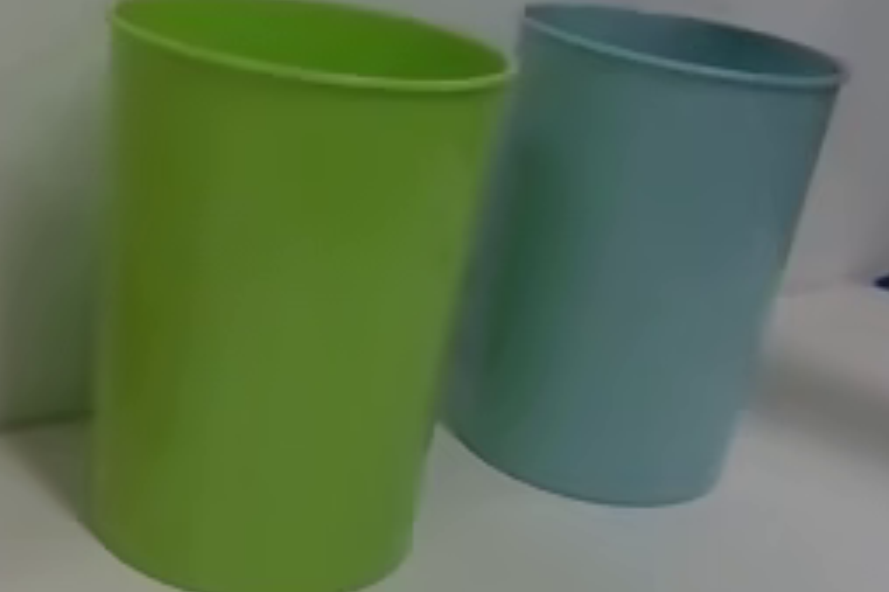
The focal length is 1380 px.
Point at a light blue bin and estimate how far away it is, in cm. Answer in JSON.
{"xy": [638, 218], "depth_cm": 59.9}
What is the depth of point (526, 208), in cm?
63.6
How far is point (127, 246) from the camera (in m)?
0.501
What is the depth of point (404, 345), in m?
0.507
